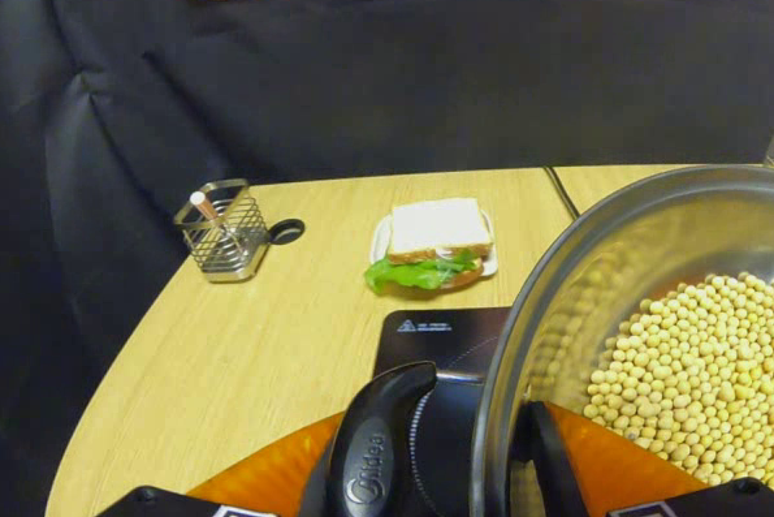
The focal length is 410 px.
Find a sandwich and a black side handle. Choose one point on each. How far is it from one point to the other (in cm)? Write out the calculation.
Sandwich: at (439, 250), depth ~ 39.7 cm
Black side handle: at (368, 469), depth ~ 8.9 cm
Gap in the image plane ~ 4.7 cm
Depth gap = 39.7 - 8.9 = 30.8 cm
Distance = sqrt(gap in the image plane**2 + depth gap**2) = sqrt(4.7**2 + 30.8**2) = 31.2 cm
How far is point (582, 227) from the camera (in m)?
0.154
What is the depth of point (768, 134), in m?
0.533
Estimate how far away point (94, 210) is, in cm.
57.5
